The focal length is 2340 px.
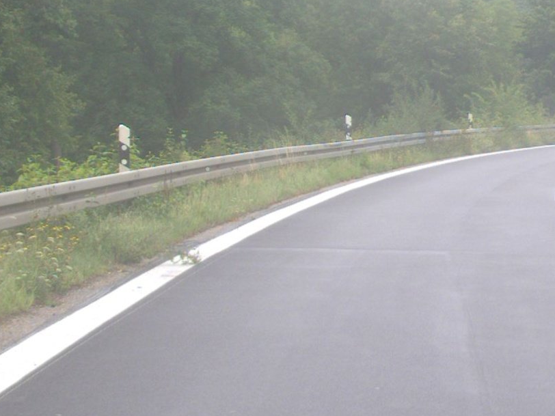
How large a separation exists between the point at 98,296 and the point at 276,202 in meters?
14.7

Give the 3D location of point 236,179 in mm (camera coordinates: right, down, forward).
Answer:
(-594, -398, 33915)

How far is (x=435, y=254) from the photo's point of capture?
2440 cm

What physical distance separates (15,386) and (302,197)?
24.0 meters

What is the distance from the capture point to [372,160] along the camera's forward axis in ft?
168

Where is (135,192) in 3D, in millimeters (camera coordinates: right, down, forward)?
(-1530, -167, 25482)

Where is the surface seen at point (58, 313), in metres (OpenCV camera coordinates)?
(-1.58, 0.75, 17.11)

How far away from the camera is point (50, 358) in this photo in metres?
14.2

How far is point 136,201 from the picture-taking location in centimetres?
2501

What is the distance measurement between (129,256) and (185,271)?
0.52 m

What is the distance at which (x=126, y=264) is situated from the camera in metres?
21.2

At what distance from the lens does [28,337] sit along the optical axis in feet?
50.4

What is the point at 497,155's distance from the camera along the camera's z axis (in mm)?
70531

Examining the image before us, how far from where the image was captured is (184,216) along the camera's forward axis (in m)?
26.3

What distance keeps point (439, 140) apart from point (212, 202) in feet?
116

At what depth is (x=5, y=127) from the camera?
4732 centimetres

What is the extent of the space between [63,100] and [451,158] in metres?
10.8
